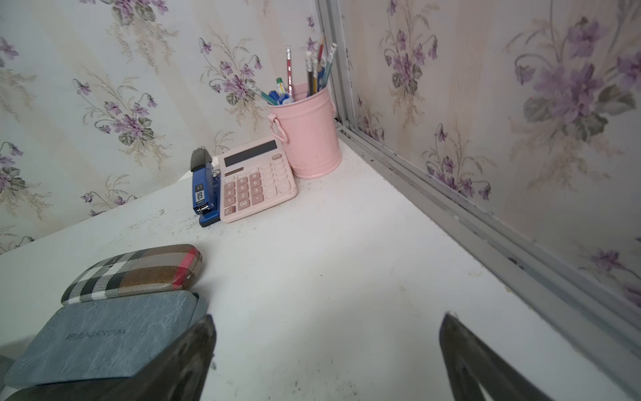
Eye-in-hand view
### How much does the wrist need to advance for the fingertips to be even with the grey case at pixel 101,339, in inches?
That'd be 2.5 in.

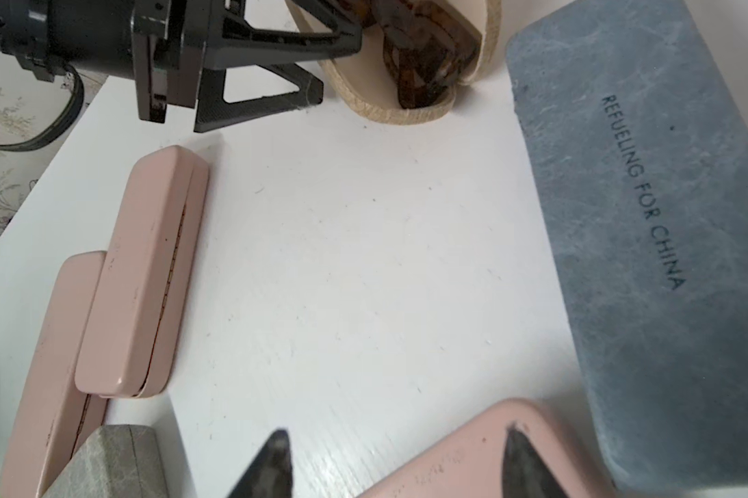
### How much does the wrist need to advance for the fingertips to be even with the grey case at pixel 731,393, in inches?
That'd be 1.0 in.

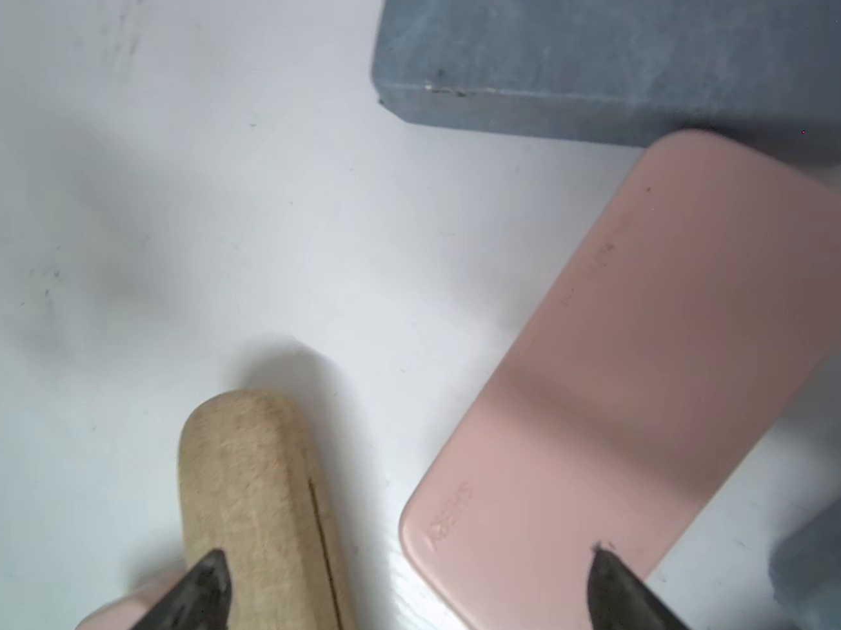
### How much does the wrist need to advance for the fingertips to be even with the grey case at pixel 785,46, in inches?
That'd be 2.8 in.

